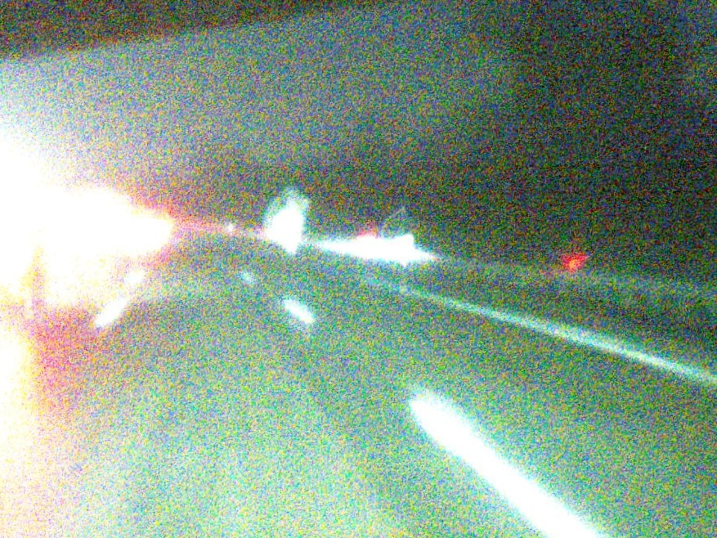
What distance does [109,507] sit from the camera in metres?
7.27

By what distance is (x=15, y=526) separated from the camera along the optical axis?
21.8ft

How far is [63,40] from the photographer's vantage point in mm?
26676

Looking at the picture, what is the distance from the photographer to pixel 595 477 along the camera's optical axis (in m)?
8.40

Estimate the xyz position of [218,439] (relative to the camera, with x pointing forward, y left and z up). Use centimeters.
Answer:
(941, 100, -116)

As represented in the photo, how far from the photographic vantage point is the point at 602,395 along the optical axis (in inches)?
491

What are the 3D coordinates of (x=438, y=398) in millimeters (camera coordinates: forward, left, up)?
(11807, -707, -1098)

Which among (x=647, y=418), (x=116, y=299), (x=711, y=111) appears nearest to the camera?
(x=647, y=418)

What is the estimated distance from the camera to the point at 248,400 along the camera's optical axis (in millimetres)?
11601

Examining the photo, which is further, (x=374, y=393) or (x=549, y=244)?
(x=549, y=244)

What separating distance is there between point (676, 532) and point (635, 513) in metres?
0.43

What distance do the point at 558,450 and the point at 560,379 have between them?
4.87 meters

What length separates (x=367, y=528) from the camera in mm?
6801

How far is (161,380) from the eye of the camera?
13270mm

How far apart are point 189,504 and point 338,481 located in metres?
1.12

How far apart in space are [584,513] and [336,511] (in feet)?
4.37

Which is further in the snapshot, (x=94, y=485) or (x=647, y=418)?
(x=647, y=418)

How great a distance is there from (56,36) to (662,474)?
20.9m

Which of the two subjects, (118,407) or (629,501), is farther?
(118,407)

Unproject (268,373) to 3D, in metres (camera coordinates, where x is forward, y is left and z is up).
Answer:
(14.00, 0.96, -1.05)

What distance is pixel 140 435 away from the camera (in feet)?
32.0

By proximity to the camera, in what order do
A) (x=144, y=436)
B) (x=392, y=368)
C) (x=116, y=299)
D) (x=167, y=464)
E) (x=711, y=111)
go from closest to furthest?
(x=167, y=464)
(x=144, y=436)
(x=392, y=368)
(x=116, y=299)
(x=711, y=111)

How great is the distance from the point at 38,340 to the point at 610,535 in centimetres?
1288
